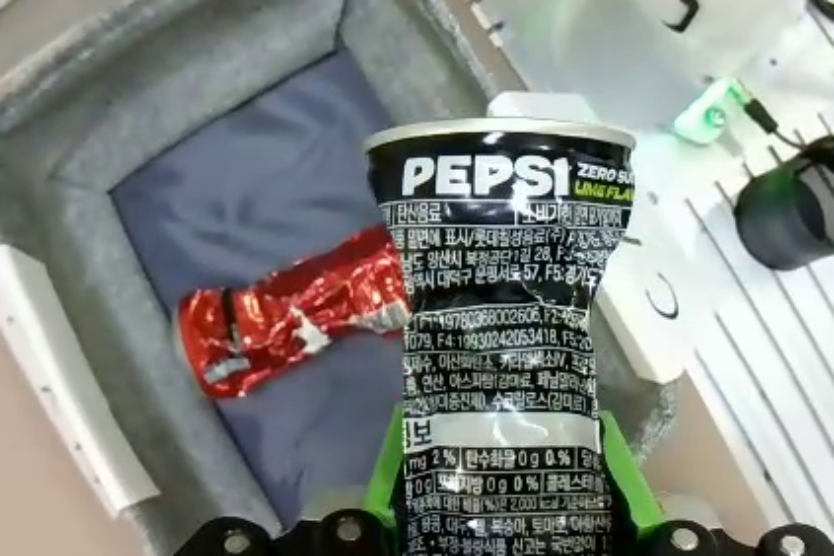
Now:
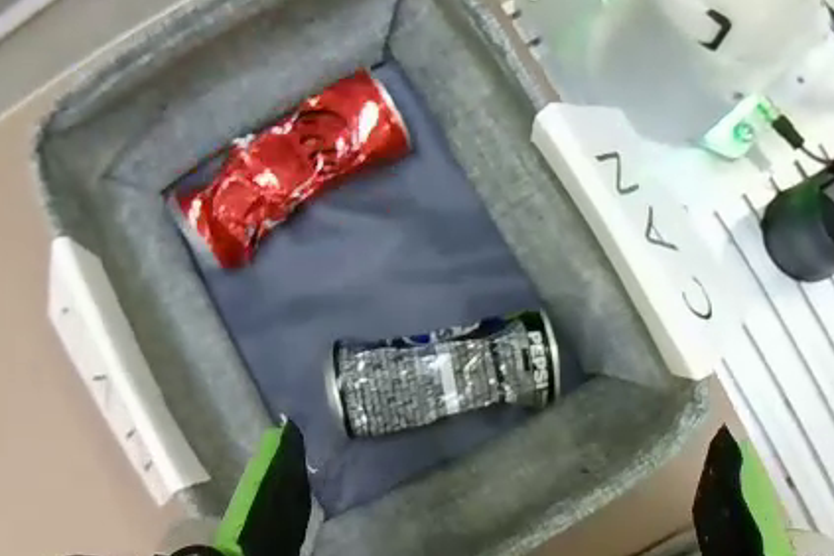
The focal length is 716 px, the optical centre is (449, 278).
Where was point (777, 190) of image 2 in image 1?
[751, 176]
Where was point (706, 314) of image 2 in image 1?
[673, 313]
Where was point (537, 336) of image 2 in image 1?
moved
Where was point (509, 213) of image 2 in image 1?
hidden
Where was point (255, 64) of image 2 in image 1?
[200, 56]
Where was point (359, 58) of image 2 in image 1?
[309, 46]
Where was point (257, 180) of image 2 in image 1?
moved
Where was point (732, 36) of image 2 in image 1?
[700, 17]
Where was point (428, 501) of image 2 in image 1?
hidden
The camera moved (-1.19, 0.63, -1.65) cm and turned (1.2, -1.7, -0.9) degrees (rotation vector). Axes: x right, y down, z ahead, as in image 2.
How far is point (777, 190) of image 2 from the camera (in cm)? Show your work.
Match in image 1: (751, 176)
Lens distortion: too large to triangulate
Depth by eye ~ 54.2 cm
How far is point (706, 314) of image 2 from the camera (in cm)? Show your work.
Match in image 1: (673, 313)
Lens distortion: too large to triangulate
Depth by eye ~ 30.2 cm
